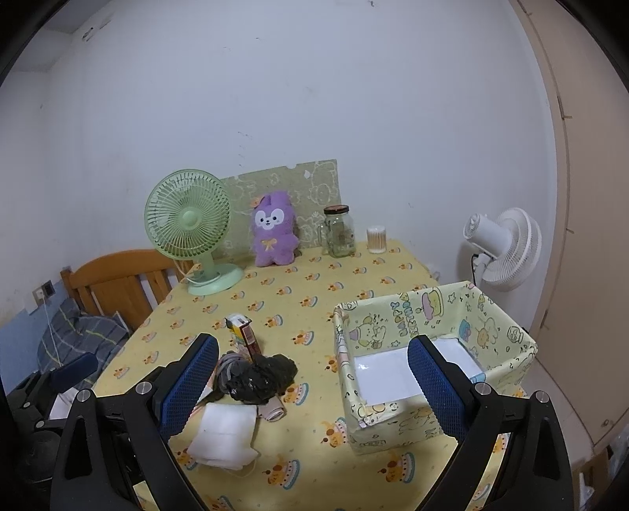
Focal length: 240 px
From the viewpoint of someone looking back toward the camera, is the green desk fan near (188, 208) left of the white floor fan near (507, 242)? Answer: No
With x increasing rightward, is the step dx from the image centre to the green desk fan near (188, 208) positive? Answer: No
If the white floor fan near (507, 242) were pushed sideways toward the image's nearest edge, would it go right or left? Answer: Right
